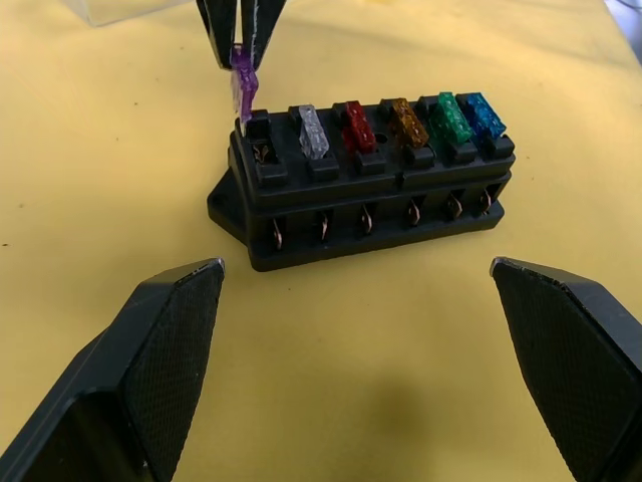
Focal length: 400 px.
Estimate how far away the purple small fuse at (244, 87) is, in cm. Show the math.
True span: about 2.0 cm
Edges: (244, 52), (244, 123)
Span in the image = 123 - 52 = 71 px
Depth = focal length * true span / span in the image = 400 * 2.0 / 71 = 11.3 cm
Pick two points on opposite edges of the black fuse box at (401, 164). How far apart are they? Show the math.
True span: about 10.5 cm
Edges: (207, 201), (512, 143)
Span in the image = sqrt((512 - 207)^2 + (201 - 143)^2) = 310 px
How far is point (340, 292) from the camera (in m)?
0.128
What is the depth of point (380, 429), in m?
0.104
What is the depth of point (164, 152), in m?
0.153
